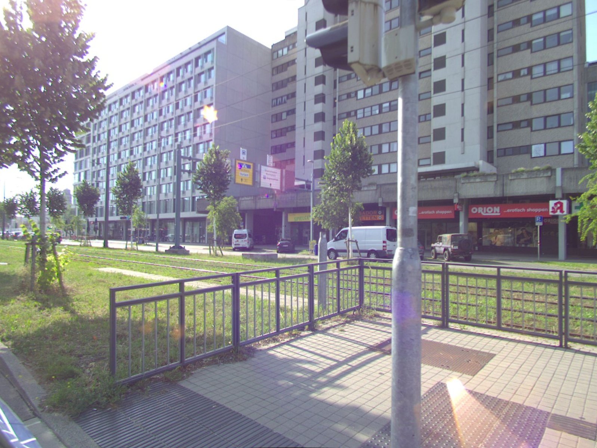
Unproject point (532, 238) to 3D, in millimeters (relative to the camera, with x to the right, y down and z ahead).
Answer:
(21833, 1279, 35068)

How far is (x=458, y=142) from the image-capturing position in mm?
42326

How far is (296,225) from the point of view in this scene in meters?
53.1

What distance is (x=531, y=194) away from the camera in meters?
28.4

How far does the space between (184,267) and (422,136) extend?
51.0 ft

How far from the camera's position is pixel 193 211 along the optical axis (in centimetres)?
6094

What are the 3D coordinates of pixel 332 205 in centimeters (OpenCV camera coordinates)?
(301, -158, 3297)

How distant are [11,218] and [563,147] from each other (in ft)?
240

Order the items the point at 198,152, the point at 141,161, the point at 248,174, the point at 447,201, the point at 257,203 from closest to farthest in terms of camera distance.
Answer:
the point at 248,174 → the point at 447,201 → the point at 257,203 → the point at 198,152 → the point at 141,161

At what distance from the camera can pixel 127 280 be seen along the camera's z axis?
35.7ft

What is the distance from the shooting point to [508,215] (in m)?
30.7

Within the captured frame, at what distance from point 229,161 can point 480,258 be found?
858 inches

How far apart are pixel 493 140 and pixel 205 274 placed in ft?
131

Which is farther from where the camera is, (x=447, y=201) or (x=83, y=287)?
(x=447, y=201)

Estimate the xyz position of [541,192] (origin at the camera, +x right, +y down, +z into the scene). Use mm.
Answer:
(18123, -2279, 27976)

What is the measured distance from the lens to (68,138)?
8.50 m

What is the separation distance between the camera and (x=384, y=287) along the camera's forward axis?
1071 centimetres

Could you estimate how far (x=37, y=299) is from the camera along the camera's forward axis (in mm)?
7437

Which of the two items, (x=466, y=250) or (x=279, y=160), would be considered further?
(x=279, y=160)

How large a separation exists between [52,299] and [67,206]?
4334 cm

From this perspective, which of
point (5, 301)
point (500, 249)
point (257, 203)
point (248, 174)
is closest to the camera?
point (5, 301)

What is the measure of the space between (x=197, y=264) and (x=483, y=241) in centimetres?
2998

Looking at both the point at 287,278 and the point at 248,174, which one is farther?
the point at 248,174
